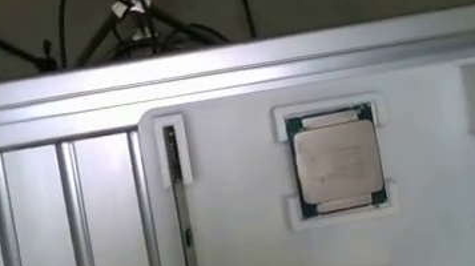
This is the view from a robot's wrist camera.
Question: How much is the width of the square silver processor @ [337, 154]?
A. 42 mm
B. 71 mm
C. 120 mm
D. 202 mm
Answer: A

